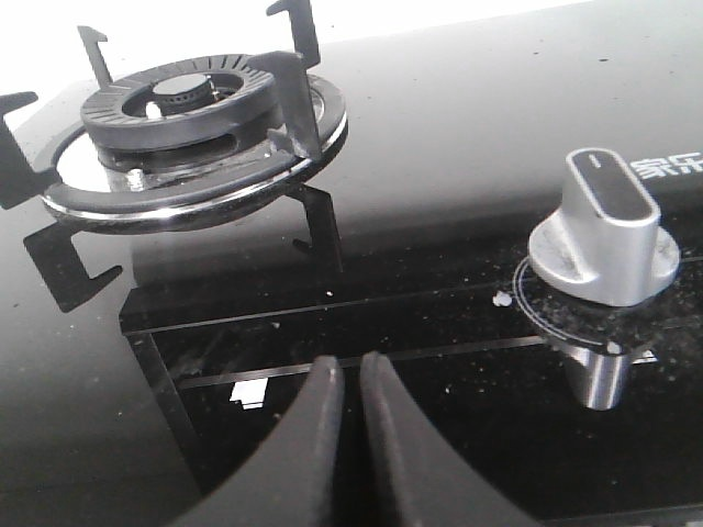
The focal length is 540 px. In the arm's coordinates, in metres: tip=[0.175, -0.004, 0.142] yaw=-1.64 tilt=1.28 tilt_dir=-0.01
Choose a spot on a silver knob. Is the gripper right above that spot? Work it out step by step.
Silver knob: at (603, 230)
Where the gripper would land: (372, 484)
Error right in the image ~ 0.069 m
Error up in the image ~ 0.048 m
Image right, in the arm's axes = (cos(yaw), sin(yaw)) = (cos(-1.64), sin(-1.64)) = (-0.069, -0.998)
Image up, in the arm's axes = (-sin(yaw), cos(yaw)) = (0.998, -0.069)
Move = error right * image right + error up * image up = 0.069 * (-0.069, -0.998) + 0.048 * (0.998, -0.069) = (0.043, -0.072) m
Target = tip + move = (0.175, -0.004) + (0.043, -0.072) = (0.218, -0.076) m
Length of the move = sqrt(0.043**2 + (-0.072)**2) = 0.084 m
Lined up (within 0.02 m)? 0.084 >= 0.02, so no
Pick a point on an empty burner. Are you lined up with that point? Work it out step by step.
Empty burner: at (181, 121)
Where the gripper would land: (372, 484)
Error right in the image ~ -0.090 m
Error up in the image ~ 0.189 m
Image right, in the arm's axes = (cos(yaw), sin(yaw)) = (cos(-1.64), sin(-1.64)) = (-0.069, -0.998)
Image up, in the arm's axes = (-sin(yaw), cos(yaw)) = (0.998, -0.069)
Move = error right * image right + error up * image up = -0.090 * (-0.069, -0.998) + 0.189 * (0.998, -0.069) = (0.195, 0.077) m
Target = tip + move = (0.175, -0.004) + (0.195, 0.077) = (0.370, 0.073) m
Length of the move = sqrt(0.195**2 + 0.077**2) = 0.210 m
Lined up (within 0.02 m)? 0.210 >= 0.02, so no
